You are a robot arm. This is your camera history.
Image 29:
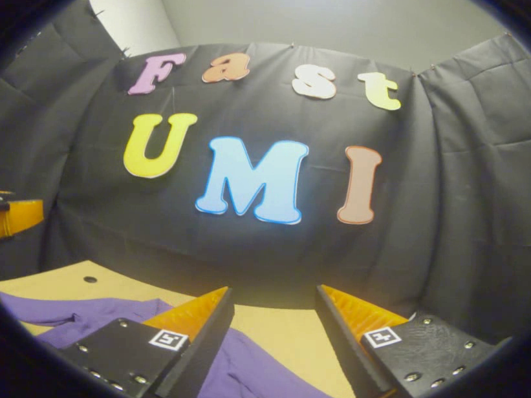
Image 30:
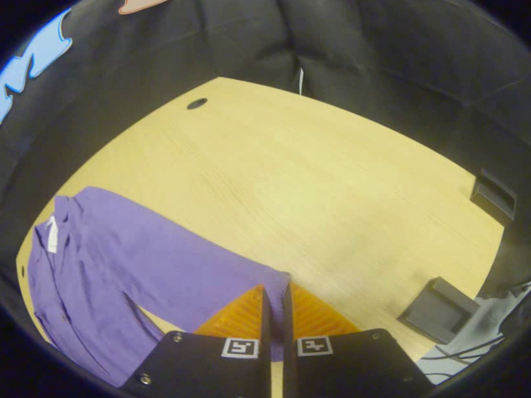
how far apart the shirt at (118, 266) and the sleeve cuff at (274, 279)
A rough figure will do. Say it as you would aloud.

seven inches

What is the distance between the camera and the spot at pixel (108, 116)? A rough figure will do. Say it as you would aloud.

fifteen inches

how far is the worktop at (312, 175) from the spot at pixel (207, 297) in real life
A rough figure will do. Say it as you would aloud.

seven inches

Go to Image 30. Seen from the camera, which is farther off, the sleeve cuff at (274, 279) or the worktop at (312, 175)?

the worktop

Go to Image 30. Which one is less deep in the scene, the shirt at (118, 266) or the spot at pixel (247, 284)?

the spot at pixel (247, 284)

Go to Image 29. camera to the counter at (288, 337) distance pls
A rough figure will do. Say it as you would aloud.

seventeen inches

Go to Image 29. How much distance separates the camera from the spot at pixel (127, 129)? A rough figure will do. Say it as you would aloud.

twenty-eight inches

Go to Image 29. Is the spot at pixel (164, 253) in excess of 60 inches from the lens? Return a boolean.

false

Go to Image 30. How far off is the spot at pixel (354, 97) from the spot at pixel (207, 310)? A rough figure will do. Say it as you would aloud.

twenty-four inches

